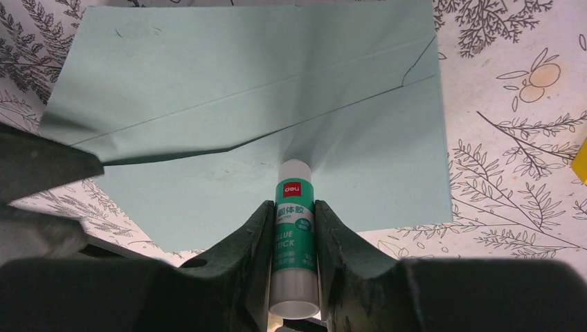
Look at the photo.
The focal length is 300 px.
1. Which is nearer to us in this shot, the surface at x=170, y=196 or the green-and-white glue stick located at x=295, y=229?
green-and-white glue stick located at x=295, y=229
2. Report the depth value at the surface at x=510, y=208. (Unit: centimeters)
16.0
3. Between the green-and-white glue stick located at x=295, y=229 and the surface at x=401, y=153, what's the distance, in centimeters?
6.7
